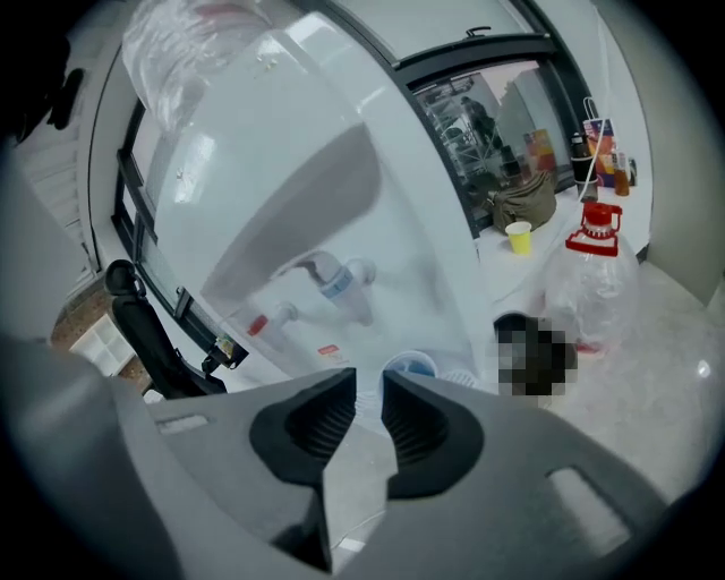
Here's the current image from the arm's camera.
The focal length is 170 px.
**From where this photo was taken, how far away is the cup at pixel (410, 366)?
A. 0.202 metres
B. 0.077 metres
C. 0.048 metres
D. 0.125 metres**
A

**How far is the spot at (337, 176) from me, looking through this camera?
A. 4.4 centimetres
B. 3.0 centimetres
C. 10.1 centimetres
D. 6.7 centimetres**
C

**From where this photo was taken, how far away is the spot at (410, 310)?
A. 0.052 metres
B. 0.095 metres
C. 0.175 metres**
C

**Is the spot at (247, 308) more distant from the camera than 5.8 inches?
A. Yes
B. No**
A

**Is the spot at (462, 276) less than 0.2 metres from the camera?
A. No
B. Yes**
B

